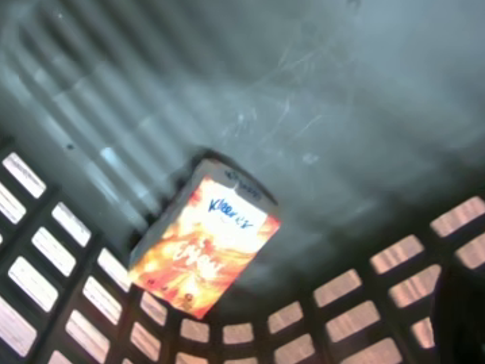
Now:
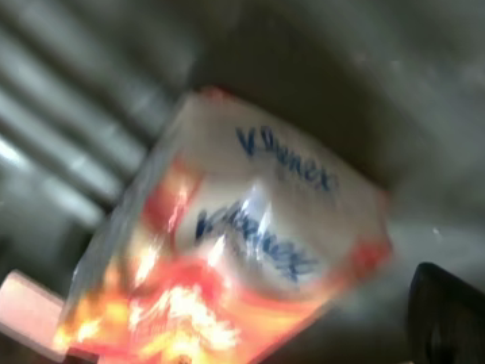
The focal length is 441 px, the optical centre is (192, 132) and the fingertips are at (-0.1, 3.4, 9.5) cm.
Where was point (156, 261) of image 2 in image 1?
[190, 224]
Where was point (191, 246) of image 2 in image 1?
[206, 216]
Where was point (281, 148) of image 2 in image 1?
[240, 179]
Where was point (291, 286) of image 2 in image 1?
[245, 238]
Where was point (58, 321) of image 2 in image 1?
[128, 271]
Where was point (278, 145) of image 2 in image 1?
[239, 178]
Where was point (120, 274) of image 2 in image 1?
[173, 231]
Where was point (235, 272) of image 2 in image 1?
[223, 230]
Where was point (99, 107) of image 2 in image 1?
[161, 166]
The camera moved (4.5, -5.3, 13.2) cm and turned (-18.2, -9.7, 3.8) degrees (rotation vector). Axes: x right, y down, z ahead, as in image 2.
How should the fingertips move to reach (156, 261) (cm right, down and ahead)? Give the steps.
Match in image 1: (190, 224)
Lens distortion: small
Corrected for the turn = (190, 224) rotated by (18.2, 9.7, -3.8) degrees = (267, 80)
Parallax in y = 80 − 261 = -181 px
Pixels from centre = 80 − 132 = -52 px
Depth = (focal length × move down − pixels from centre × move ahead) / parallax = (441 × (-5.3) − (-52) × 13.2) / (-181) = (-2337.3 − (-686.4)) / (-181) = -1650.9 / (-181) = 9.1 cm
Right of the camera = (x − centre x) × depth / focal length = (156 − 192) × 9.1 / 441 = -0.7 cm
Down from the camera = (y − centre y) × depth / focal length = (261 − 132) × 9.1 / 441 = 2.7 cm
From the fingertips = (right, down, depth) − fingertips = (-0.7, 2.7, 9.1) − (-0.1, 3.4, 9.5) = (-0.6, -0.7, -0.4) cm
Between the fingers? yes
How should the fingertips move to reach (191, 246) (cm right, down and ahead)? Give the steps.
Match in image 1: (206, 216)
Lens distortion: small
Corrected for the turn = (206, 216) rotated by (18.2, 9.7, -3.8) degrees = (283, 71)
Parallax in y = 71 − 246 = -175 px
Pixels from centre = 71 − 132 = -61 px
Depth = (focal length × move down − pixels from centre × move ahead) / parallax = (441 × (-5.3) − (-61) × 13.2) / (-175) = (-2337.3 − (-805.2)) / (-175) = -1532.1 / (-175) = 8.8 cm
Right of the camera = (x − centre x) × depth / focal length = (191 − 192) × 8.8 / 441 = 0.0 cm
Down from the camera = (y − centre y) × depth / focal length = (246 − 132) × 8.8 / 441 = 2.3 cm
From the fingertips = (right, down, depth) − fingertips = (0.0, 2.3, 8.8) − (-0.1, 3.4, 9.5) = (0.1, -1.1, -0.7) cm
Between the fingers? maybe
